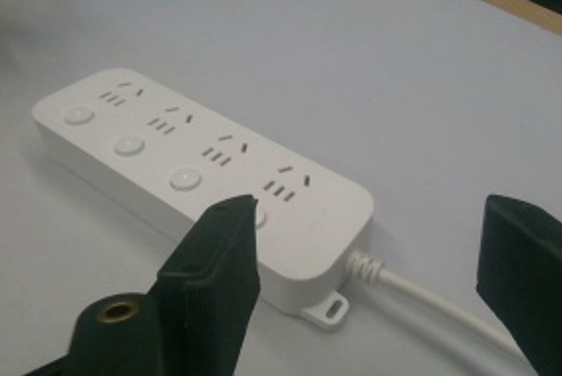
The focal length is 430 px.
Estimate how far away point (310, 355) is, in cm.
19.3
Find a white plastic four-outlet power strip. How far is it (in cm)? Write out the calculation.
Pixel: (161, 154)
Edges: (176, 239), (234, 123)
Size in pixels = √((234 − 176)² + (239 − 123)²) = 130 px
True size ≈ 7.4 cm
Distance = focal length × true size ÷ size in pixels = 430 × 7.4 ÷ 130 = 24.5 cm
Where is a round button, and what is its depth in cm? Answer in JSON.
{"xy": [185, 180], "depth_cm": 21.6}
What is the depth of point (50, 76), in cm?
32.8
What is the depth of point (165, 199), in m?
0.209
